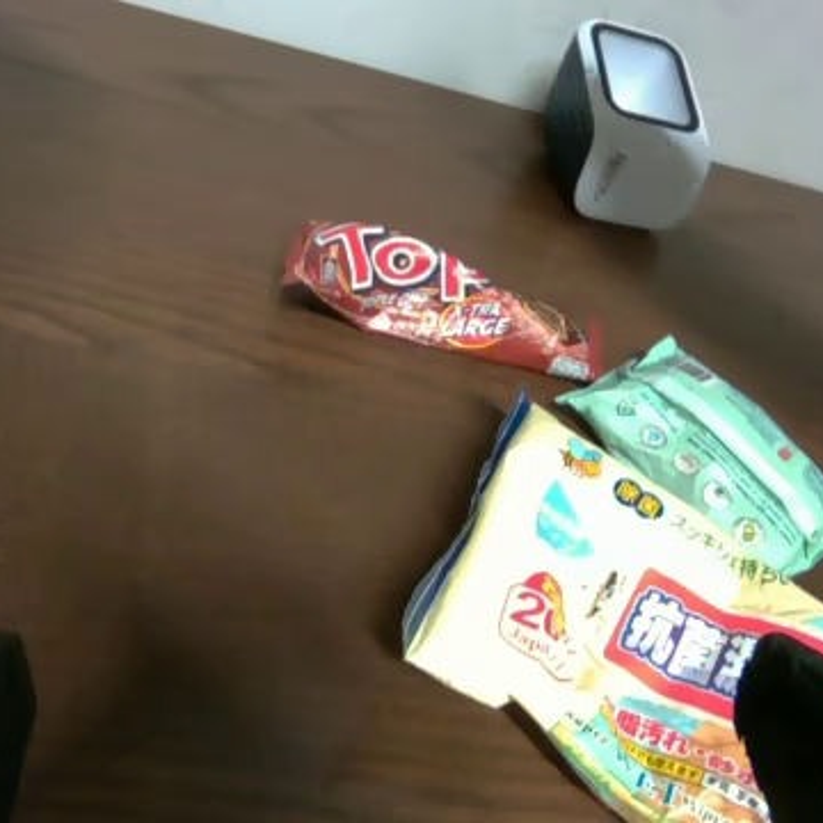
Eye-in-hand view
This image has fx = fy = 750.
**Tell me if the red wrapper would slide into a 0.076 m opening without touching the sides. (Y/N)**
Y

**Using depth, how far is the pale green packet seen at (677, 421) from the red wrapper seen at (408, 293)? Measure in m. Number only.**
0.13

**How long is the red wrapper, measured along its longest visible side? Measure in m. Number only.**
0.16

**Tell me how far into the scene the pale green packet sits, measured from the camera. Measure in m. Number only.**
0.32

